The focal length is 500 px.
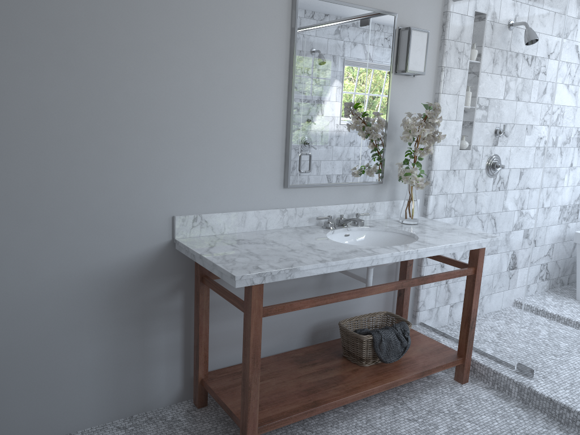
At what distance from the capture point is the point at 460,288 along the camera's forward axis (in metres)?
5.57

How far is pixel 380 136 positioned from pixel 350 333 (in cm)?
115

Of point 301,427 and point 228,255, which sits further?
point 301,427

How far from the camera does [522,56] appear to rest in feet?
19.9

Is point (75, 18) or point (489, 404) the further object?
point (489, 404)

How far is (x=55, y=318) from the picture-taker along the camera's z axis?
2167 mm

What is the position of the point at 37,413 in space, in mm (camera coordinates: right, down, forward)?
(-1107, 859, 2198)

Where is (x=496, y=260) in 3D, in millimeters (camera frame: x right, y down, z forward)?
(2256, 467, 5489)

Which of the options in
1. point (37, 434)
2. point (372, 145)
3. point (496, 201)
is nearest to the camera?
point (37, 434)

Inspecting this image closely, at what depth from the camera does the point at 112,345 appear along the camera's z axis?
2.33 metres

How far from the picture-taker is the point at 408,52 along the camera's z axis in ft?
9.43

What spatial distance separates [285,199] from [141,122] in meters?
0.86

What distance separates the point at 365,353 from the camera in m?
2.69

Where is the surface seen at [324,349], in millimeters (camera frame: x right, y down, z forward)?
(198, 760, 2899)

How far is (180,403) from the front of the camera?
258 centimetres

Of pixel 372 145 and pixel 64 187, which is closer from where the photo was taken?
pixel 64 187

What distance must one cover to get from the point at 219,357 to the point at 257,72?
4.87ft

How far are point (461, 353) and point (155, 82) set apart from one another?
2201 mm

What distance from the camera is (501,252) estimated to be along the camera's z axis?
5.49 metres

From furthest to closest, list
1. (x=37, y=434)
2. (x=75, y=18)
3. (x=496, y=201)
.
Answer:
(x=496, y=201) > (x=37, y=434) > (x=75, y=18)

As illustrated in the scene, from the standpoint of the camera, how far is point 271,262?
2.07m

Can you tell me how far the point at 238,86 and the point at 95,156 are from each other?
75cm

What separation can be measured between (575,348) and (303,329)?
2.96 m
